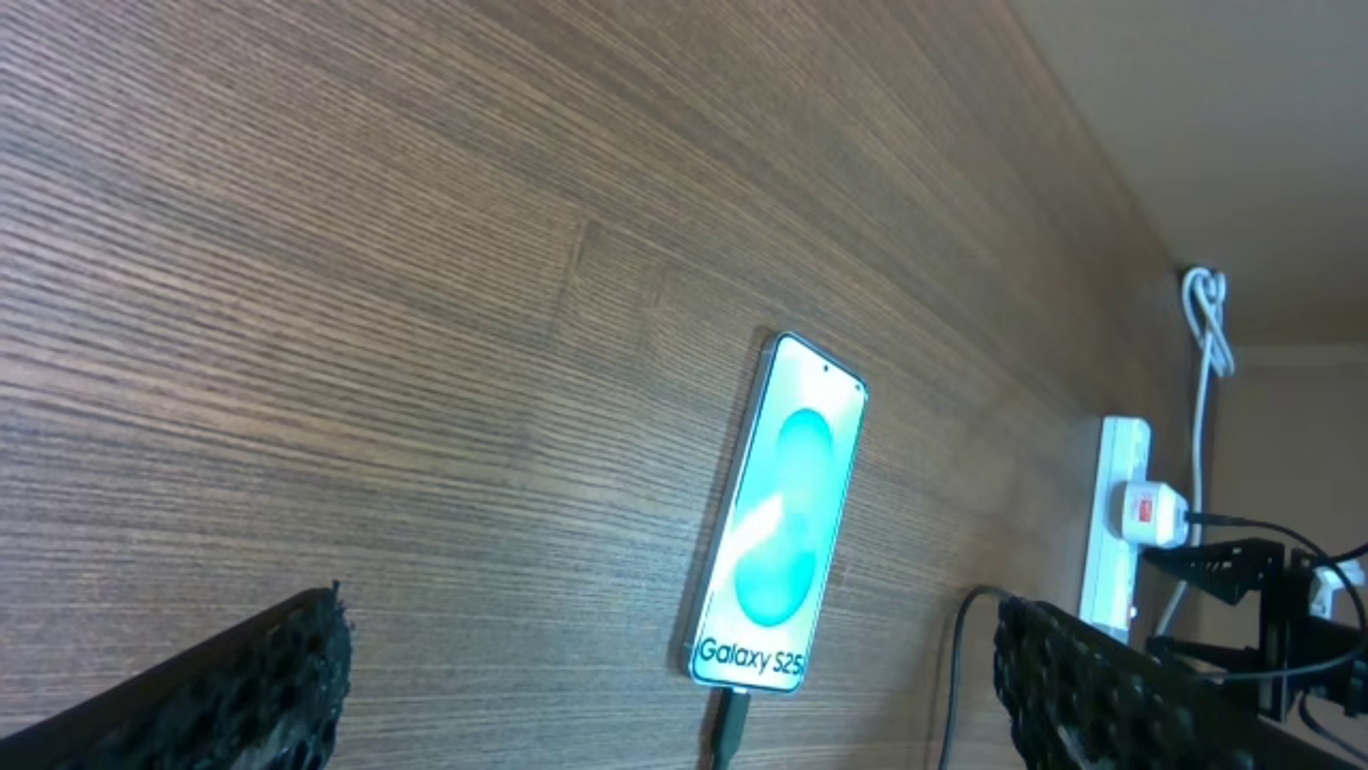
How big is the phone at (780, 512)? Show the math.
Physical span ~ 14.6 cm
Opposite edges: (742, 686), (817, 350)
Apparent span = sqrt((817 - 742)**2 + (686 - 350)**2) = 344 px
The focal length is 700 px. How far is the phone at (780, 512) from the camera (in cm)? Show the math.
Depth = focal length * physical span / apparent span = 700 * 14.6 / 344 = 29.7 cm
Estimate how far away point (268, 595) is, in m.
0.174
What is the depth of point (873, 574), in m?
0.356
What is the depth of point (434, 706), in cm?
20.3
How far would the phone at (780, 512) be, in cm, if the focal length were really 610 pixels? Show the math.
Depth = focal length * physical span / apparent span = 610 * 14.6 / 344 = 25.9 cm
